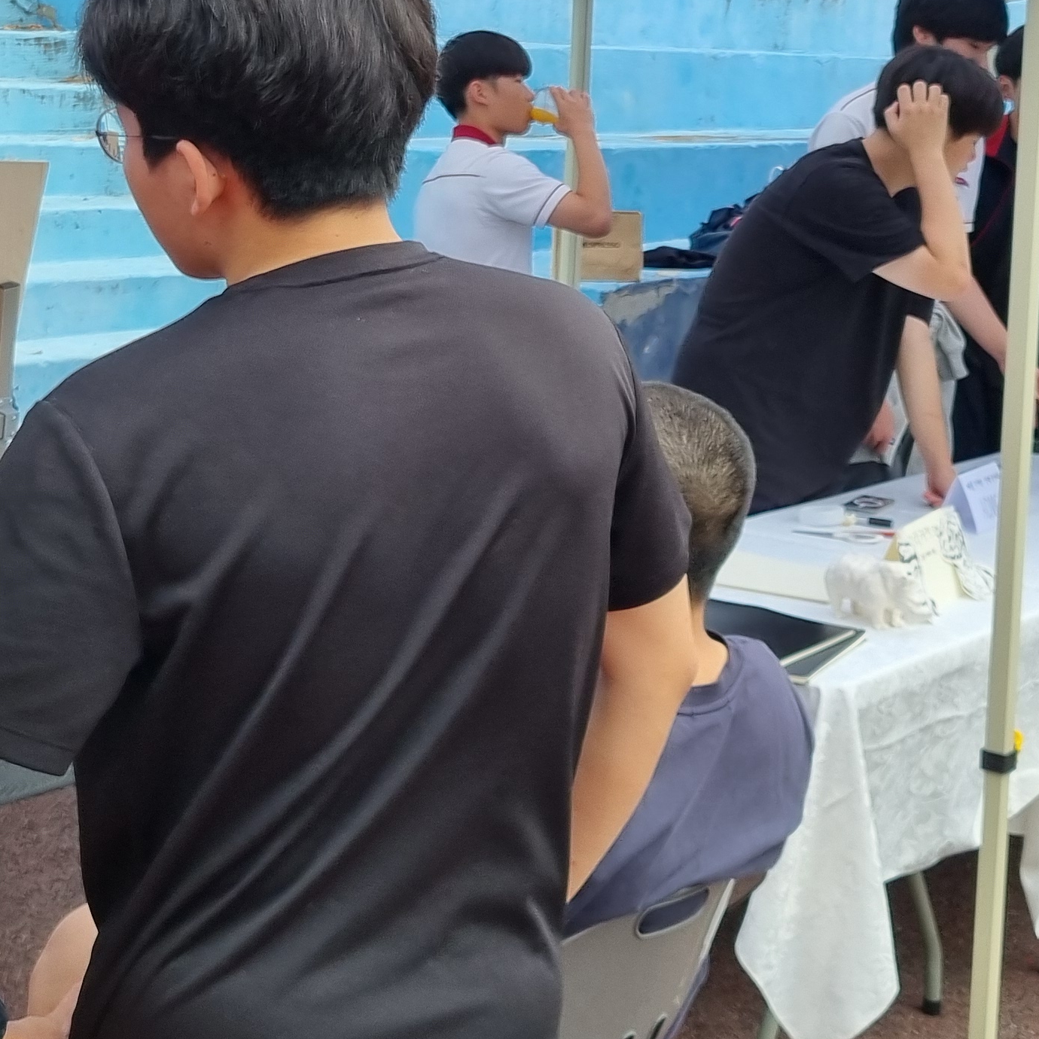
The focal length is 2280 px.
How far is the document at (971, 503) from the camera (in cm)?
418.5
